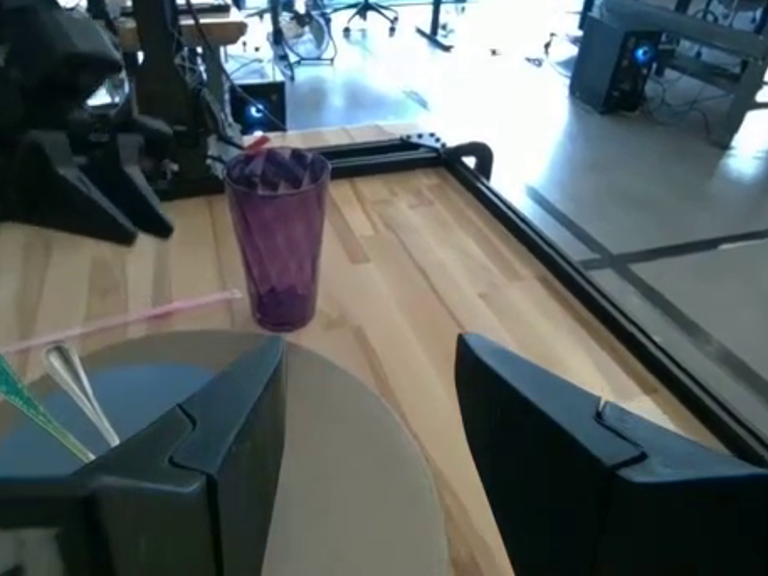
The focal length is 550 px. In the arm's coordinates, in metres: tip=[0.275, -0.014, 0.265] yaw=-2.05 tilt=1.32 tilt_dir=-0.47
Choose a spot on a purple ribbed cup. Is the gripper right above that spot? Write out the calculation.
Purple ribbed cup: at (276, 175)
Spot straight below the gripper: below the image
Error right in the image ~ -0.065 m
Error up in the image ~ 0.371 m
Image right, in the arm's axes = (cos(yaw), sin(yaw)) = (cos(-2.05), sin(-2.05)) = (-0.461, -0.887)
Image up, in the arm's axes = (-sin(yaw), cos(yaw)) = (0.887, -0.461)
Move = error right * image right + error up * image up = -0.065 * (-0.461, -0.887) + 0.371 * (0.887, -0.461) = (0.359, -0.113) m
Goal = tip + move = (0.275, -0.014) + (0.359, -0.113) = (0.634, -0.127) m
Length of the move = sqrt(0.359**2 + (-0.113)**2) = 0.376 m
Lined up (within 0.02 m)? 0.376 >= 0.02, so no
